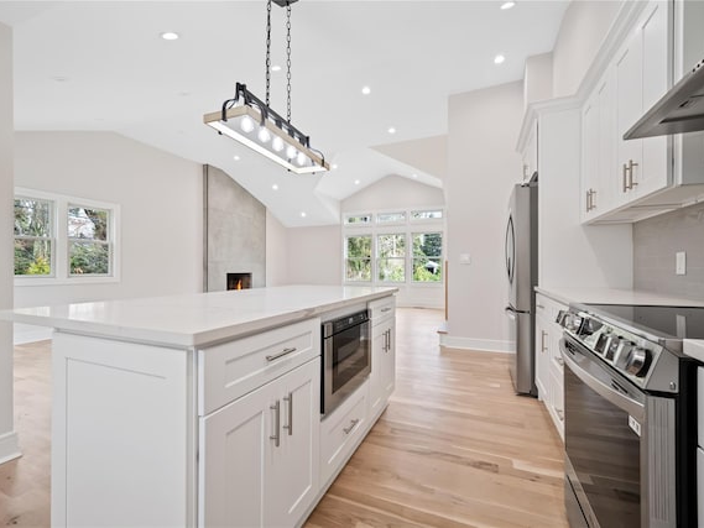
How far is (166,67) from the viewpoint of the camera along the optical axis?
130 inches

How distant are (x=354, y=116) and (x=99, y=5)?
3.88 meters

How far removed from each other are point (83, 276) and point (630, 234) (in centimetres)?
693

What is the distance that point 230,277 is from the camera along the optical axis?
8837 millimetres

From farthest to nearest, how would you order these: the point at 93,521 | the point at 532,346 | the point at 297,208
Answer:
the point at 297,208 > the point at 532,346 > the point at 93,521

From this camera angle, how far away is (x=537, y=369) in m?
2.76

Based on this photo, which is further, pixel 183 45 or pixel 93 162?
pixel 93 162

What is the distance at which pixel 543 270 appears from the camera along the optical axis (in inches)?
106

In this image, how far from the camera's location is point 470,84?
4.49m

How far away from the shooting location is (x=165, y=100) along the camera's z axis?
13.9 feet

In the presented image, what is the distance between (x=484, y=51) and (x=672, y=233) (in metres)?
2.77

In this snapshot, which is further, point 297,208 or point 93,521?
point 297,208

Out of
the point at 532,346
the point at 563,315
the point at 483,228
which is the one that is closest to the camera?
the point at 563,315

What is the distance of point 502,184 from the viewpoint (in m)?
4.46

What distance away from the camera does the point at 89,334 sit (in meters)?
1.09

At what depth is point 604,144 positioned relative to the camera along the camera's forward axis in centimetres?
216

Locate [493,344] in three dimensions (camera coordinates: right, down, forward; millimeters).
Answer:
(1752, 999, 4457)

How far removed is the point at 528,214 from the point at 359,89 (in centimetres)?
302

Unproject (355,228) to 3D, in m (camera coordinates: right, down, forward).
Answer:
(0.11, -1.07, 10.67)

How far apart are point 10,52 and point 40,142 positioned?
3934 millimetres

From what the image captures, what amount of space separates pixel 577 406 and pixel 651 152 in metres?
1.16

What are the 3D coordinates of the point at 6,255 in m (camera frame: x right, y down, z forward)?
(-1.94, -0.05, 2.01)
